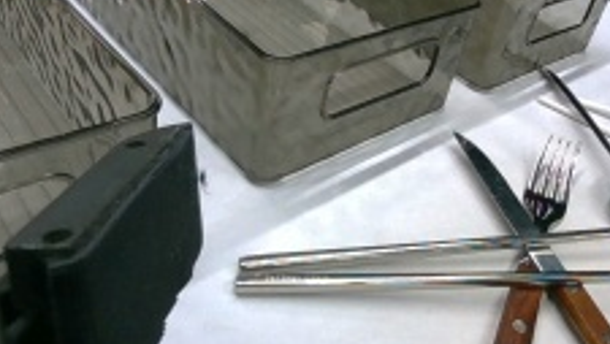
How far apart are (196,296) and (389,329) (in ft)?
0.263

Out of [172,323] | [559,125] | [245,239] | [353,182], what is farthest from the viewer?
[559,125]

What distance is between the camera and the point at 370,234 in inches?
11.38

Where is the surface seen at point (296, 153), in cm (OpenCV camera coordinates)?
(-0.3, -1.0, 30.2)

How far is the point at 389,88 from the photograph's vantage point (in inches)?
15.10

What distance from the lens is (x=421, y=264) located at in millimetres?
278

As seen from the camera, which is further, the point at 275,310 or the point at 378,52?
the point at 378,52

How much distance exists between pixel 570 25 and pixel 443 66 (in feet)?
0.492

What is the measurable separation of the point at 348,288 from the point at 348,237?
1.21 inches

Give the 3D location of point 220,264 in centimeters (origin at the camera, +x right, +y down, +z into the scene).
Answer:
(-3.5, 3.9, 26.6)

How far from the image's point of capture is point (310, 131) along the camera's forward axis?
29.7 centimetres

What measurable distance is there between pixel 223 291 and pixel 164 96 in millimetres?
141

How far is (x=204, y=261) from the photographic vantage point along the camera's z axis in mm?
266

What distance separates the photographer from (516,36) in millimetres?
375

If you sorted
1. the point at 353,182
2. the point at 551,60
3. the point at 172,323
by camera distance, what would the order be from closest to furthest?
the point at 172,323 < the point at 353,182 < the point at 551,60

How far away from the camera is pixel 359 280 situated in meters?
0.263

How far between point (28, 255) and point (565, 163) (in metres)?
0.339

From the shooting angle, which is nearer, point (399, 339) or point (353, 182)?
point (399, 339)

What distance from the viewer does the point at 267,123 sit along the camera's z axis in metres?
0.277

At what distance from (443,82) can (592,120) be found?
0.107 m

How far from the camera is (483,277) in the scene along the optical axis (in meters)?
0.260

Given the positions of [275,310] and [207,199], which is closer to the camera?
[275,310]

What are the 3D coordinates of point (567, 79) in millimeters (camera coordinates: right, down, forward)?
(202, -70, 429)
